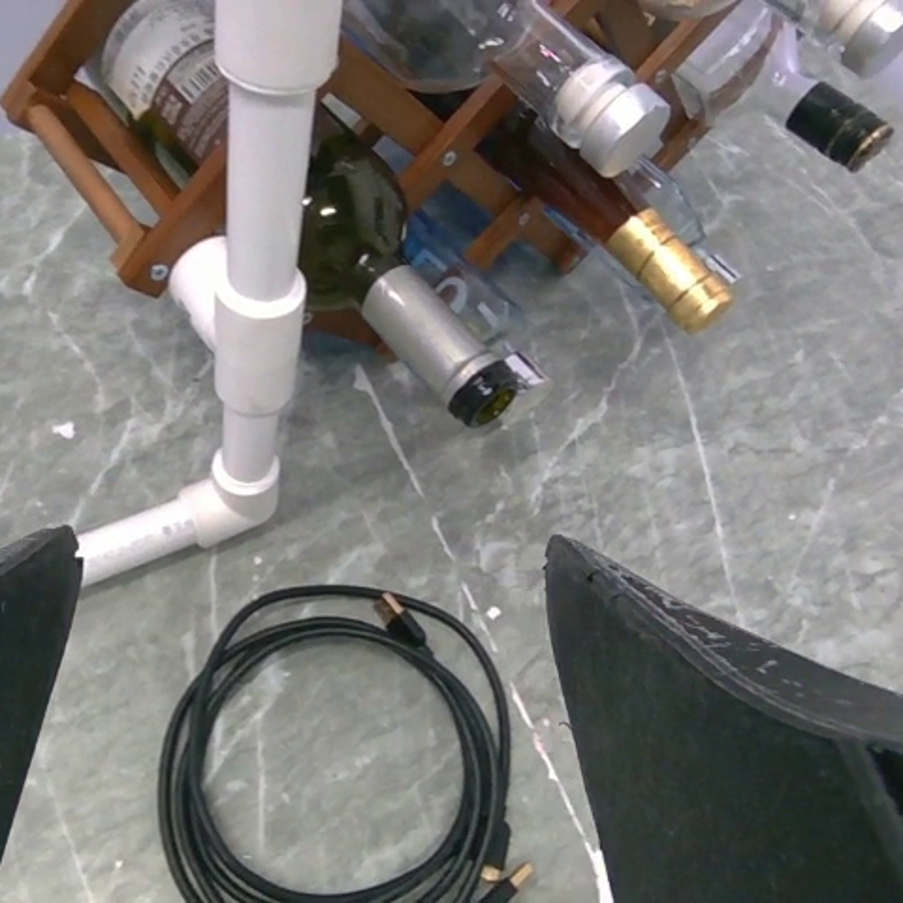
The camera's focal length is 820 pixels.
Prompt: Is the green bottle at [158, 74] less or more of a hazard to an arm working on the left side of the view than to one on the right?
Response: more

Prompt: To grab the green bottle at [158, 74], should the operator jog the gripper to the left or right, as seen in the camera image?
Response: left

